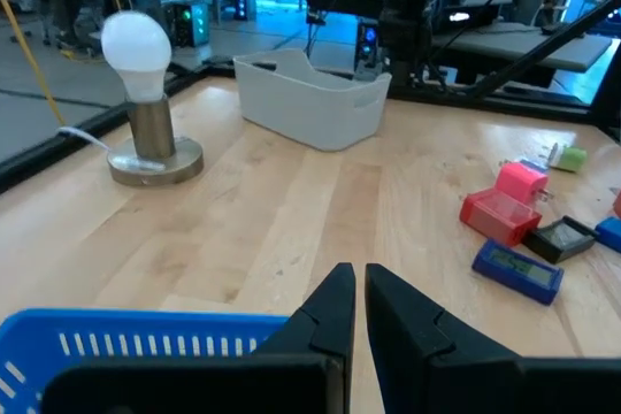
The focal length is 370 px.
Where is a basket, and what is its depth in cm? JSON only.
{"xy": [319, 108], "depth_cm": 45.6}
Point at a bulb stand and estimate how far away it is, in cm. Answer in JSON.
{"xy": [155, 145], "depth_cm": 39.0}
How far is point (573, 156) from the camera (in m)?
0.488
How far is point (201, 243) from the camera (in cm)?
32.0
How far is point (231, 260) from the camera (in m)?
0.306
